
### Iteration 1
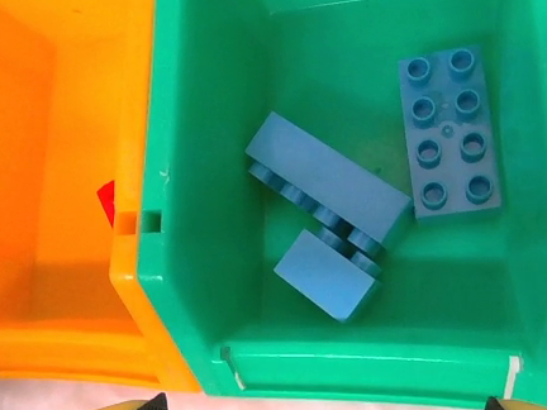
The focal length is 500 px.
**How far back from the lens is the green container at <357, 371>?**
Around 6.2 inches.

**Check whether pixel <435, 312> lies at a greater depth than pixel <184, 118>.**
Yes.

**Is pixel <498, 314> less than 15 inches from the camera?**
Yes.

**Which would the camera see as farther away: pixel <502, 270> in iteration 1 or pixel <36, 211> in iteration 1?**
The farther one is pixel <36, 211> in iteration 1.


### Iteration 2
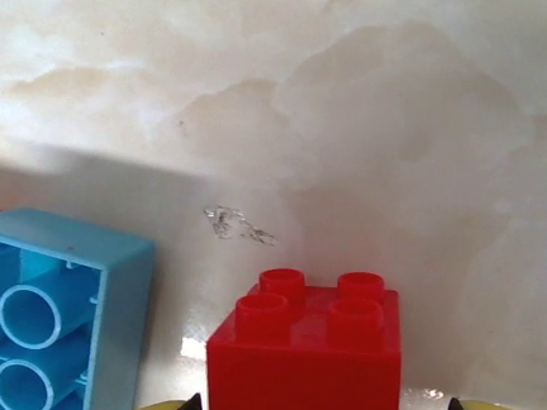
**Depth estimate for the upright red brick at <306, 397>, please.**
It's about 3.1 inches away.

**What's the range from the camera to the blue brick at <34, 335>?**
3.9 inches from the camera.

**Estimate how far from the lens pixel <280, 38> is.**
I'd estimate 4.0 inches.

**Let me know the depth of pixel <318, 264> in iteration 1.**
Roughly 6.9 inches.


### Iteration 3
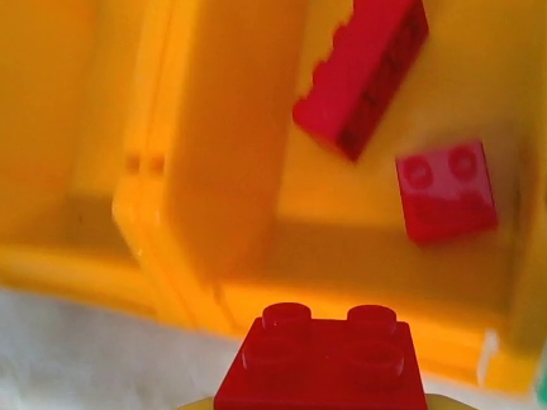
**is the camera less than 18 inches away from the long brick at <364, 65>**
Yes.

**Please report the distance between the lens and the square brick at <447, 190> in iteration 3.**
I'd say 6.8 inches.

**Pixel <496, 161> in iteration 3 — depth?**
It's roughly 7.3 inches from the lens.

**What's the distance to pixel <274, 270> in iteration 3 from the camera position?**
Around 8.5 inches.

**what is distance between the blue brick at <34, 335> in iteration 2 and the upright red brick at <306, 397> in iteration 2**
Straight line: 2.2 inches.

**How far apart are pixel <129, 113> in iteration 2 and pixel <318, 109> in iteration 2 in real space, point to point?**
It comes to 1.6 inches.

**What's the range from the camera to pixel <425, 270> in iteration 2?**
Pixel <425, 270> in iteration 2 sits about 4.0 inches away.

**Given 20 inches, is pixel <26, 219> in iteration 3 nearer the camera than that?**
Yes.

